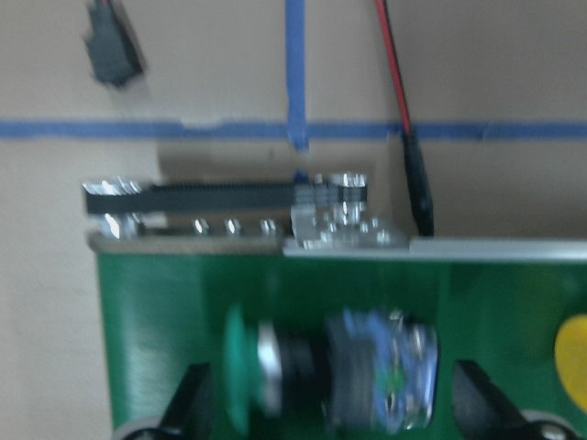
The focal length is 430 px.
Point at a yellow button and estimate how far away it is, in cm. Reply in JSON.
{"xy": [571, 338], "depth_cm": 18.1}
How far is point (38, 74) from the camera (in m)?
0.22
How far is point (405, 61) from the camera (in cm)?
22.8
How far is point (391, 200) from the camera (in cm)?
24.4
